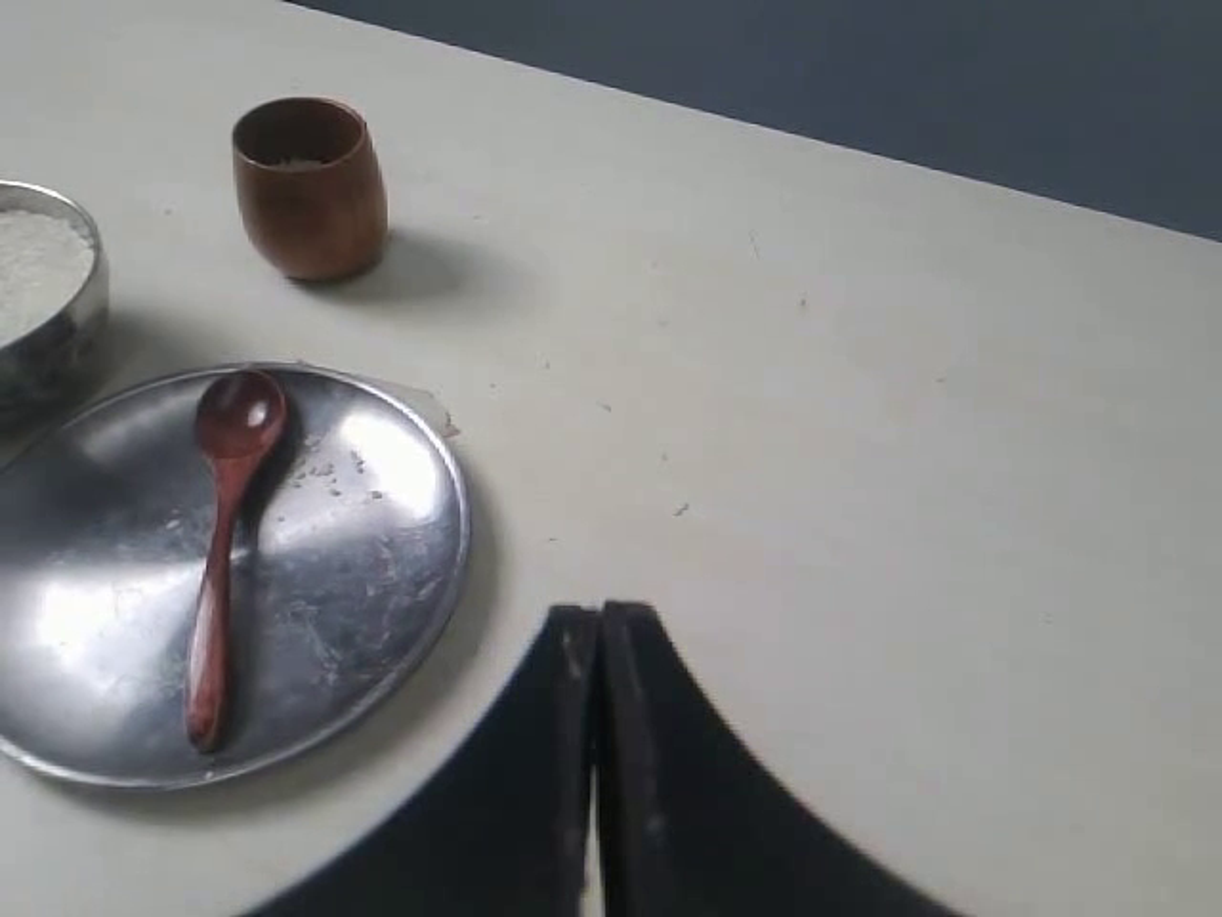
the wooden cup width	70 mm
lens-to-plate distance	401 mm
